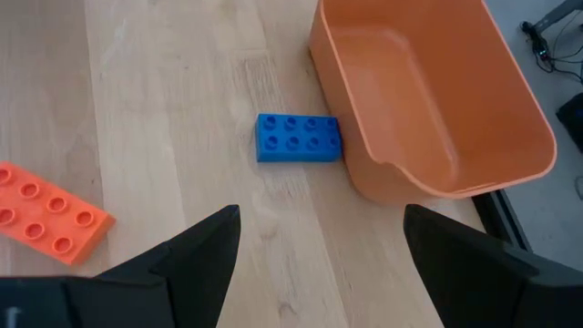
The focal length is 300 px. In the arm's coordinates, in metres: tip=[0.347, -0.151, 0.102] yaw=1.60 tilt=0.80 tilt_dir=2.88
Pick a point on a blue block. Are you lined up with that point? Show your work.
Blue block: pixel (296, 138)
Where the gripper would land if lowered straight down: (265, 249)
Error right in the picture ≈ 0.016 m
Error up in the picture ≈ 0.078 m
Picture right, in the arm's axes = (cos(yaw), sin(yaw)) = (cos(1.60), sin(1.60)) = (-0.029, 1.000)
Picture up, in the arm's axes = (-sin(yaw), cos(yaw)) = (-1.000, -0.029)
Move = error right × picture right + error up × picture up = 0.016 × (-0.029, 1.000) + 0.078 × (-1.000, -0.029) = (-0.078, 0.014) m
New position = tip + move = (0.347, -0.151) + (-0.078, 0.014) = (0.269, -0.137) m
Length of the move = √((-0.078)² + 0.014²) = 0.079 m
Lined up (within 0.02 m)? 0.079 ≥ 0.02, so no
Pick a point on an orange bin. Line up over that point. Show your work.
Orange bin: pixel (448, 137)
Where the gripper would land if lowered straight down: (265, 249)
Error right in the picture ≈ 0.172 m
Error up in the picture ≈ 0.109 m
Picture right, in the arm's axes = (cos(yaw), sin(yaw)) = (cos(1.60), sin(1.60)) = (-0.029, 1.000)
Picture up, in the arm's axes = (-sin(yaw), cos(yaw)) = (-1.000, -0.029)
Move = error right × picture right + error up × picture up = 0.172 × (-0.029, 1.000) + 0.109 × (-1.000, -0.029) = (-0.114, 0.169) m
New position = tip + move = (0.347, -0.151) + (-0.114, 0.169) = (0.233, 0.018) m
Length of the move = √((-0.114)² + 0.169²) = 0.204 m
Lined up before the move (within 0.02 m)? 0.204 ≥ 0.02, so no
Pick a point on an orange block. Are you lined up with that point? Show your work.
Orange block: pixel (49, 220)
Where the gripper would land if lowered straight down: (265, 249)
Error right in the picture ≈ -0.122 m
Error up in the picture ≈ 0.009 m
Picture right, in the arm's axes = (cos(yaw), sin(yaw)) = (cos(1.60), sin(1.60)) = (-0.029, 1.000)
Picture up, in the arm's axes = (-sin(yaw), cos(yaw)) = (-1.000, -0.029)
Move = error right × picture right + error up × picture up = -0.122 × (-0.029, 1.000) + 0.009 × (-1.000, -0.029) = (-0.005, -0.122) m
New position = tip + move = (0.347, -0.151) + (-0.005, -0.122) = (0.342, -0.273) m
Length of the move = √((-0.005)² + (-0.122)²) = 0.122 m
Lined up (within 0.02 m)? 0.122 ≥ 0.02, so no
